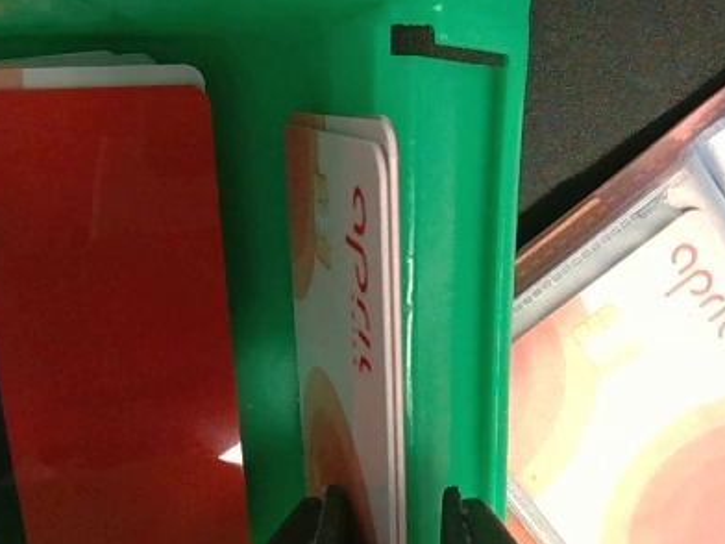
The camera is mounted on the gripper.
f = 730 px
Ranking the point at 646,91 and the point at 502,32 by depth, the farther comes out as the point at 646,91.
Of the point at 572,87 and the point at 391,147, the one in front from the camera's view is the point at 391,147.
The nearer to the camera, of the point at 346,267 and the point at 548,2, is the point at 346,267.
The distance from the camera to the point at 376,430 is 3.3 inches.
